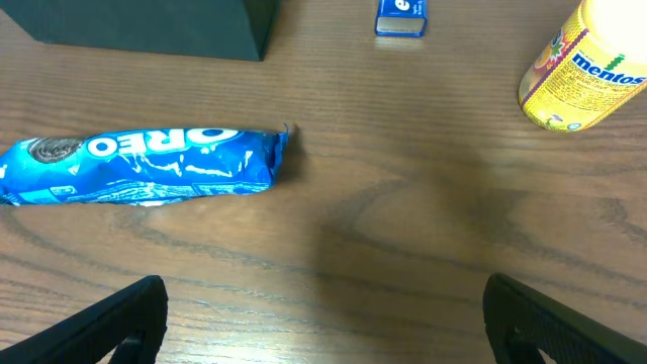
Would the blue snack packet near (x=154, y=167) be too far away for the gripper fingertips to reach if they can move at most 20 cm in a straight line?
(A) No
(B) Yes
(A) No
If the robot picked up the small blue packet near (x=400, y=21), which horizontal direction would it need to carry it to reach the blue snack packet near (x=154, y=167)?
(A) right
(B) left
(B) left
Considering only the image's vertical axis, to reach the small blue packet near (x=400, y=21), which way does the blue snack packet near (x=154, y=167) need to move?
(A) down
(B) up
(B) up
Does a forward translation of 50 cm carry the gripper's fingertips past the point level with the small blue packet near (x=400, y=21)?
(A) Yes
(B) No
(A) Yes
